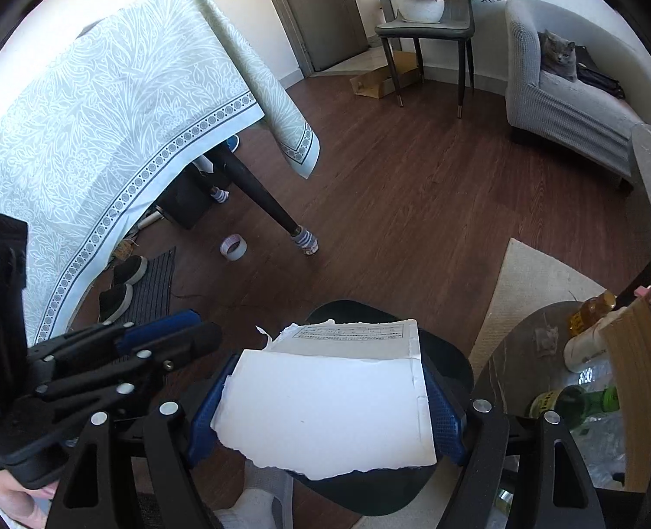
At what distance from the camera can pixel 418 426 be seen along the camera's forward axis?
0.218ft

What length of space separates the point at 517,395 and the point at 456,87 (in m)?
1.52

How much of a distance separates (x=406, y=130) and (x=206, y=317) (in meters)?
1.03

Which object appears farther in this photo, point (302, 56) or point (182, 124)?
point (302, 56)

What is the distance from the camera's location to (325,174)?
0.94 meters

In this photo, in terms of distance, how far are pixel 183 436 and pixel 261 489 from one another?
1.645 feet

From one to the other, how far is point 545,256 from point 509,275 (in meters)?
0.15

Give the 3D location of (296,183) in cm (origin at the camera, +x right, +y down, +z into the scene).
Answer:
(-10.8, -30.0, 95.4)

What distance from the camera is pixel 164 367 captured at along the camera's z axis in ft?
0.33

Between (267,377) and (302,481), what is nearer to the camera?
(267,377)

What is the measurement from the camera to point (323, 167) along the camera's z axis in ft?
3.16

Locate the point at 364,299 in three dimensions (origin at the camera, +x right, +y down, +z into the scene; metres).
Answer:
(0.094, 0.083, 0.635)

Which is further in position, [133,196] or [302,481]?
[133,196]

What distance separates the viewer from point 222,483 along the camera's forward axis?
1.533ft

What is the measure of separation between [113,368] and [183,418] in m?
0.05

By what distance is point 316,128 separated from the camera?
1.16m

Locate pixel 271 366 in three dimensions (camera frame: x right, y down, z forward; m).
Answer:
(-0.021, 0.039, 0.095)

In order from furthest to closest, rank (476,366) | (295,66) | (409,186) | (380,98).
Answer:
(295,66) → (380,98) → (409,186) → (476,366)

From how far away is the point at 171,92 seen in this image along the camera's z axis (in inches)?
10.08

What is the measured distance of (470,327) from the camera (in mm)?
520

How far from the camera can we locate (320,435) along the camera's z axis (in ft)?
0.23

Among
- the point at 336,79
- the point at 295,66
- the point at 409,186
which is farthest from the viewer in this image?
the point at 295,66

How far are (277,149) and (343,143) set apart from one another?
32.5 cm
